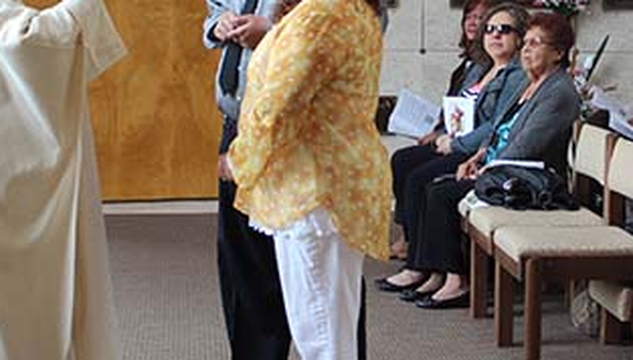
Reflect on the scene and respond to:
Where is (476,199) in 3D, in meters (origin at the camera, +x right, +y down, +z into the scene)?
(0.64, 0.08, 6.71)

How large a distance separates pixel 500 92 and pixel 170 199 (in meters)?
3.05

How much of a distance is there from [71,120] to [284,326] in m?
0.96

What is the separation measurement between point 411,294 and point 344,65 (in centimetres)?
314

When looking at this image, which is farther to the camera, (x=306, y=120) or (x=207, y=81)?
(x=207, y=81)

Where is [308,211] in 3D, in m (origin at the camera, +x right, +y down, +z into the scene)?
(-0.02, 0.08, 4.08)

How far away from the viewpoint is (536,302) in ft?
18.6

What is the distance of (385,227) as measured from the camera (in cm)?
421

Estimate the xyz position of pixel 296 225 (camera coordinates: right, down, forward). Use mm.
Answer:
(-49, 110, 4101)

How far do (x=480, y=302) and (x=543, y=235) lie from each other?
0.87 metres

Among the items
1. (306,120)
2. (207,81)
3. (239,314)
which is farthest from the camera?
(207,81)

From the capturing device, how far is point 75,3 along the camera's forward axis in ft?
13.8

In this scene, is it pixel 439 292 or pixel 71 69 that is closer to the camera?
pixel 71 69

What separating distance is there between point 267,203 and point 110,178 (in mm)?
5655

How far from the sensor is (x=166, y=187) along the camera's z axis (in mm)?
9720

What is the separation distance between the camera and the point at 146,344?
6.17m

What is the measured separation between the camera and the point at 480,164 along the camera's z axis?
709 centimetres

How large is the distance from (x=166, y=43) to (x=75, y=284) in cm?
544

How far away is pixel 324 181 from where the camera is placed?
409 cm

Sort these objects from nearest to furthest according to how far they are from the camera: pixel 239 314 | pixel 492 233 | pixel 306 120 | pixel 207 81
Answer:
pixel 306 120 < pixel 239 314 < pixel 492 233 < pixel 207 81

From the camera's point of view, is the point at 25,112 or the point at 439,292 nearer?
the point at 25,112

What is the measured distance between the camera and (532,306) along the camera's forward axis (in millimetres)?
5654

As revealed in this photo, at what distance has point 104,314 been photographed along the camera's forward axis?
435 cm
